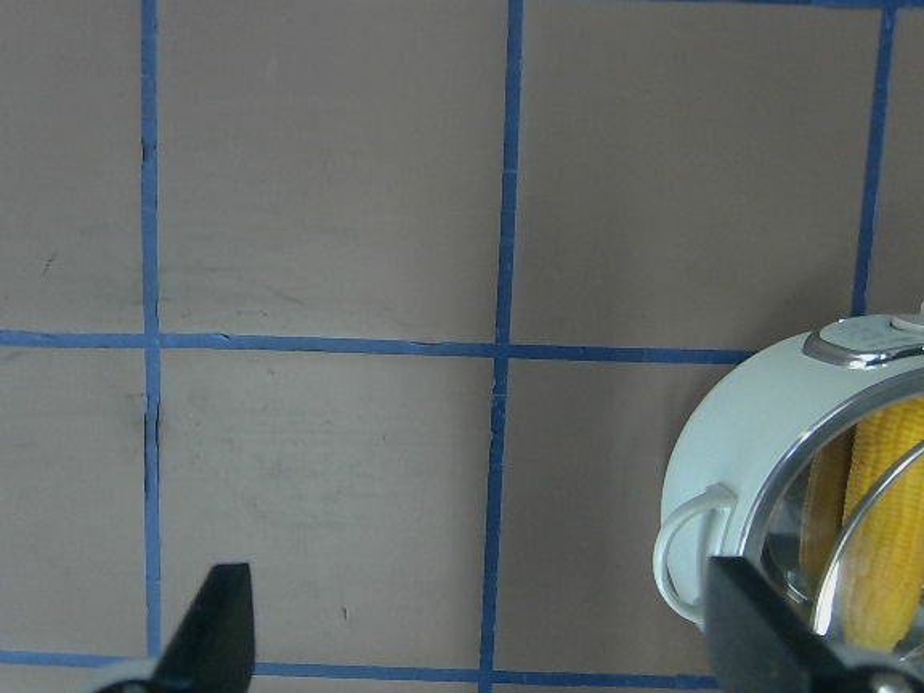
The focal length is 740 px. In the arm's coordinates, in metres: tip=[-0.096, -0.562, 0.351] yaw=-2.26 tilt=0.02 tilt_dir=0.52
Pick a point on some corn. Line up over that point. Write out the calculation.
Corn: at (883, 563)
Going straight down, the gripper lands at: (443, 343)
Gap right in the picture ≈ 0.255 m
Gap up in the picture ≈ -0.118 m
Picture right, in the arm's axes = (cos(yaw), sin(yaw)) = (cos(-2.26), sin(-2.26)) = (-0.636, -0.772)
Picture up, in the arm's axes = (-sin(yaw), cos(yaw)) = (0.772, -0.636)
Move = gap right * picture right + gap up * picture up = 0.255 * (-0.636, -0.772) + (-0.118) * (0.772, -0.636) = (-0.253, -0.122) m
Goal = tip + move = (-0.096, -0.562) + (-0.253, -0.122) = (-0.349, -0.684) m
Distance to move = sqrt((-0.253)^2 + (-0.122)^2) = 0.281 m
Lined up already (within 0.02 m)? 0.281 >= 0.02, so no
